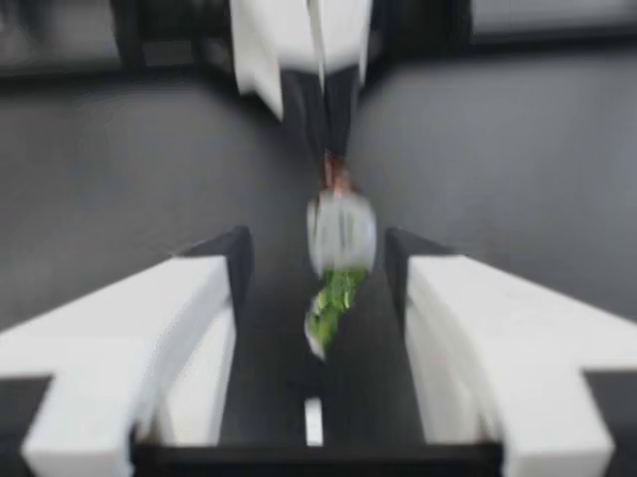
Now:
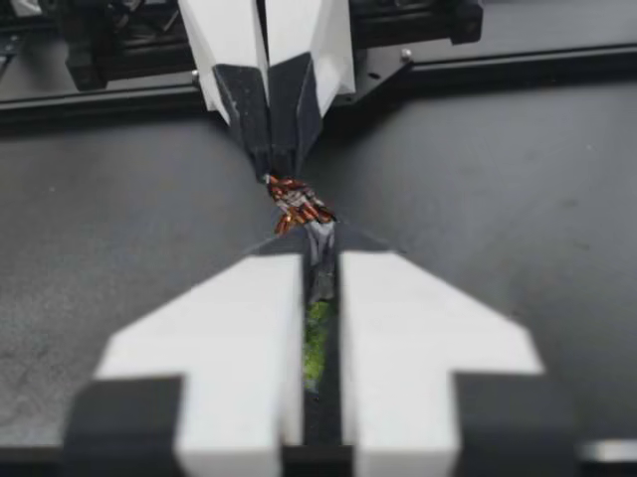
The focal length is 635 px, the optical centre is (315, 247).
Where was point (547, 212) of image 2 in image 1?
[523, 172]
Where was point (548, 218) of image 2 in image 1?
[524, 178]
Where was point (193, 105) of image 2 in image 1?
[194, 66]
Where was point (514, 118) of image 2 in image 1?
[496, 84]
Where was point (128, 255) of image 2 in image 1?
[131, 206]
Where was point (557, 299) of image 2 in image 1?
[528, 252]
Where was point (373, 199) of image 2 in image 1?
[361, 157]
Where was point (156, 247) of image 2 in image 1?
[157, 199]
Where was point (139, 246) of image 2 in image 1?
[141, 198]
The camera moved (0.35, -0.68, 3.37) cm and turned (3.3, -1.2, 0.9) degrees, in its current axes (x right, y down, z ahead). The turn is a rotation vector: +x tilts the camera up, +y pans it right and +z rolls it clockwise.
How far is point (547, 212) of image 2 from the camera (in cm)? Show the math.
In image 1: (523, 172)
Lens distortion: small
With the camera's turn undone = (523, 172) rotated by (-3.3, 1.2, -0.9) degrees = (536, 205)
Shift in x = 536 - 547 = -11 px
Pixels from centre = 536 - 315 = 221 px
Depth = (focal length * move right - pixels from centre * move ahead) / shift = (635 * 0.35 - 221 * 3.37) / (-11) = (222.25 - 744.77) / (-11) = -522.52 / (-11) = 47.5 cm
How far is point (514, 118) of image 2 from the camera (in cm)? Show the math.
In image 1: (496, 84)
Lens distortion: small
With the camera's turn undone = (496, 84) rotated by (-3.3, 1.2, -0.9) degrees = (506, 119)
Shift in x = 506 - 514 = -8 px, too small to triangulate
Estimated depth ≈ 54.2 cm
